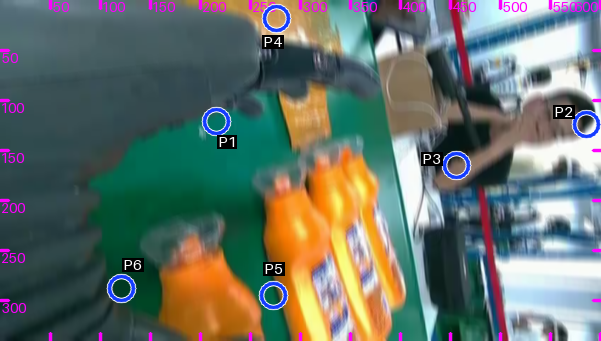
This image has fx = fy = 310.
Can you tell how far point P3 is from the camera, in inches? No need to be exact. 45 inches
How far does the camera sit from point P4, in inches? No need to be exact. 17 inches
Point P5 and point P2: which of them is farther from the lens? point P2
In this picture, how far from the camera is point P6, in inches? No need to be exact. 9 inches
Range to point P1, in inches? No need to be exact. 13 inches
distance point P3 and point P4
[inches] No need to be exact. 37 inches
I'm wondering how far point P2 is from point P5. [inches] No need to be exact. 47 inches
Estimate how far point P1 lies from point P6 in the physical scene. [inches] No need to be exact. 7 inches
